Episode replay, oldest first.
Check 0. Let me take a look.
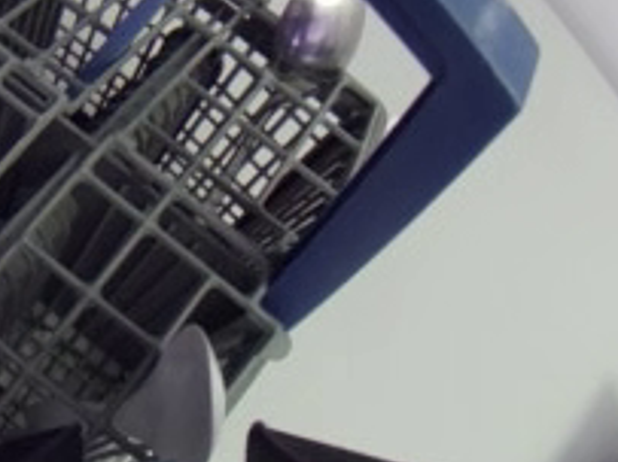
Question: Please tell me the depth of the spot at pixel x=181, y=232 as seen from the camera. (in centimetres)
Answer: 14.9

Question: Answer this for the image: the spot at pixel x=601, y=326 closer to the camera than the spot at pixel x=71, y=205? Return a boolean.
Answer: false

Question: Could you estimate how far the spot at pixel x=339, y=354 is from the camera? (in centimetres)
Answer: 30.8

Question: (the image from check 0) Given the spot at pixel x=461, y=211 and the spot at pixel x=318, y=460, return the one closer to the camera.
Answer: spot at pixel x=318, y=460

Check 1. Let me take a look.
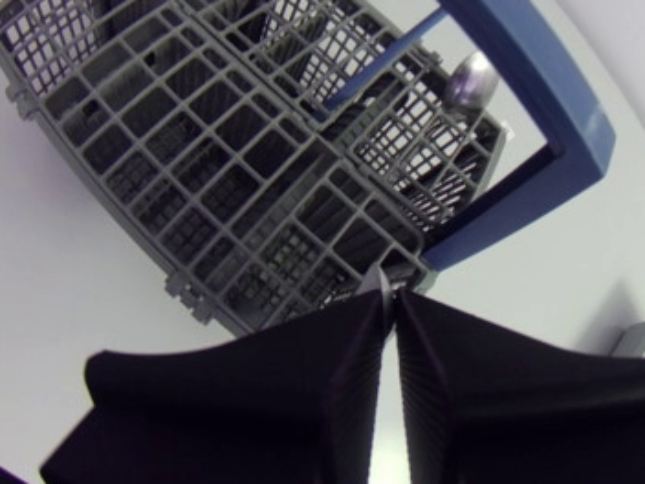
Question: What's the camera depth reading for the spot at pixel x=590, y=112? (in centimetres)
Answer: 7.3

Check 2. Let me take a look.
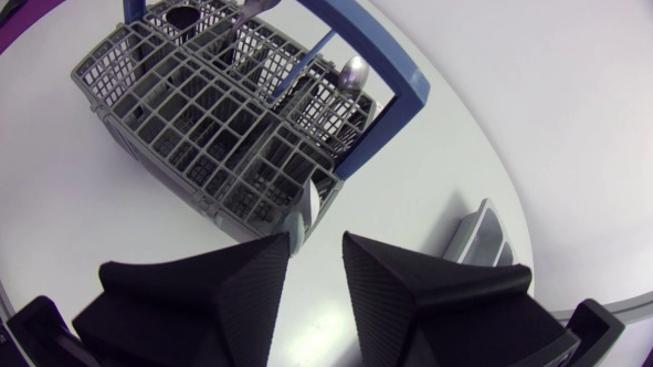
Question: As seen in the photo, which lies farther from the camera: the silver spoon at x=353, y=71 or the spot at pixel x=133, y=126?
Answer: silver spoon at x=353, y=71

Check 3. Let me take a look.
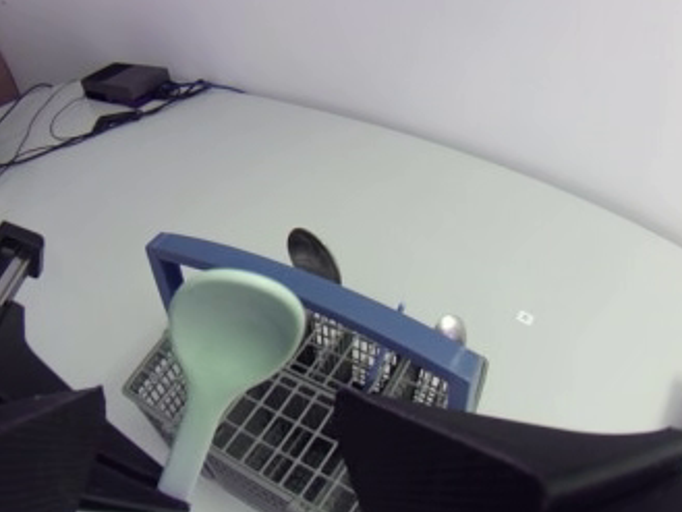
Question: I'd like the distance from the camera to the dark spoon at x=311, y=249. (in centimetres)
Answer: 26.8

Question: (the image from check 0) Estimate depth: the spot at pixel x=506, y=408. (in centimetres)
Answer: 34.8

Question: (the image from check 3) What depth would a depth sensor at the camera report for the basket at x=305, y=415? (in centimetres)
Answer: 28.7

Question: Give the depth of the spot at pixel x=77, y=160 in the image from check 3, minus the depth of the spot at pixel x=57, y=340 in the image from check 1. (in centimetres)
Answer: 58.6

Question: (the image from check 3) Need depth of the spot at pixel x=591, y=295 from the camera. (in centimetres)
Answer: 50.7

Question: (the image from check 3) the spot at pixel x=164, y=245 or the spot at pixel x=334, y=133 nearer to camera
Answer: spot at pixel x=164, y=245

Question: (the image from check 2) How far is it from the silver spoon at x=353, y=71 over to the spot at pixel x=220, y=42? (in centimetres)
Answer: 10.8

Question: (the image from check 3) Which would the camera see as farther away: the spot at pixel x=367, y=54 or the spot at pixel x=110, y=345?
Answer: spot at pixel x=367, y=54

